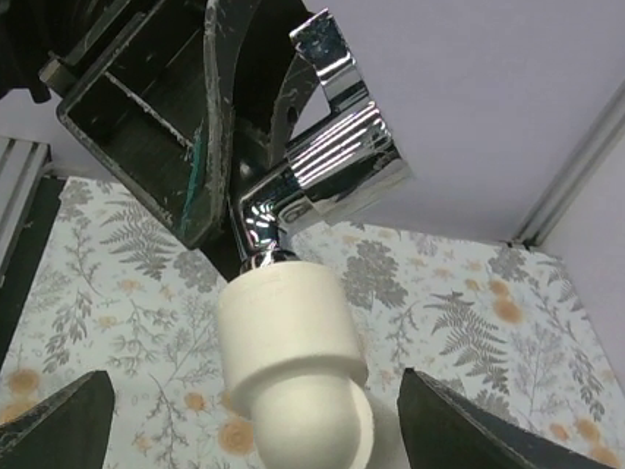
Q1. Taking the top-left corner as the origin, which would have the minimum y pixel coordinate, the shiny chrome faucet at (344, 161) or the white plastic elbow fitting at (328, 441)?
A1. the shiny chrome faucet

Q2. A scanner reads this picture one horizontal line at a time, beginning with the top line. Which of the white plastic elbow fitting at (328, 441) or the shiny chrome faucet at (344, 161) does it reach first?
A2. the shiny chrome faucet

